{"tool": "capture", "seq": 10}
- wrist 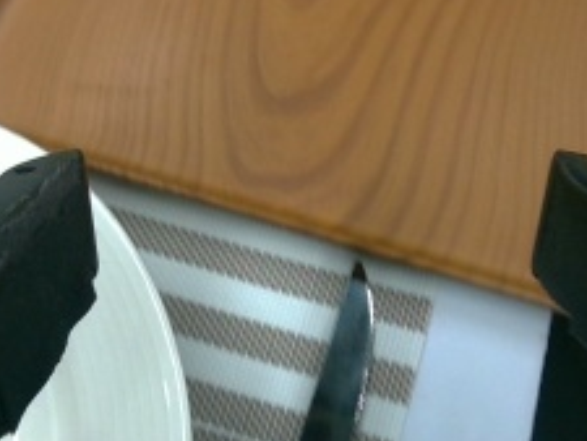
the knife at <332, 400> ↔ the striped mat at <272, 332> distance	2.8cm
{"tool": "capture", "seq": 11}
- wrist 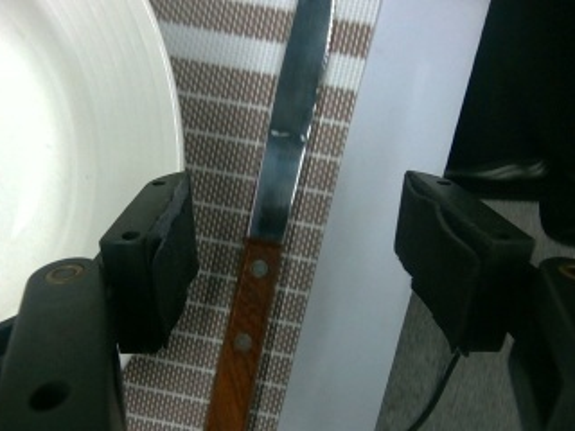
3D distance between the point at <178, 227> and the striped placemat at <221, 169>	5.8cm
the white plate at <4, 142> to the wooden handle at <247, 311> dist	10.7cm
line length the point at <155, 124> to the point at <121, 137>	1.5cm
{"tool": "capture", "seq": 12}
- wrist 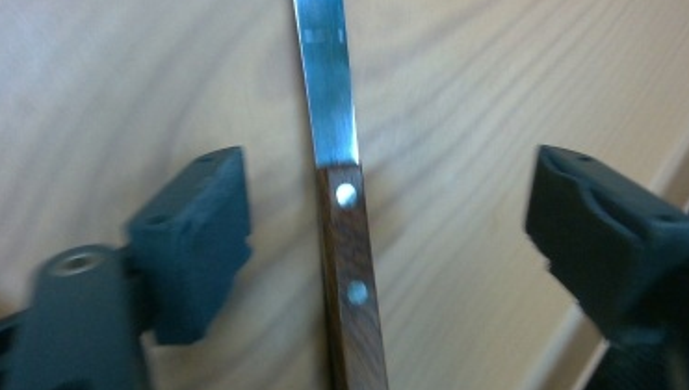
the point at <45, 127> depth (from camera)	10.1cm
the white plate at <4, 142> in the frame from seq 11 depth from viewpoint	13.5cm
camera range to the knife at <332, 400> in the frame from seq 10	17.2cm
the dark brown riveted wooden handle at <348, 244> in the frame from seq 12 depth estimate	9.9cm
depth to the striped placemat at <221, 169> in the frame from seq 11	14.1cm
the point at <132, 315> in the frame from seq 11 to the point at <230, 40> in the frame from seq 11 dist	10.2cm
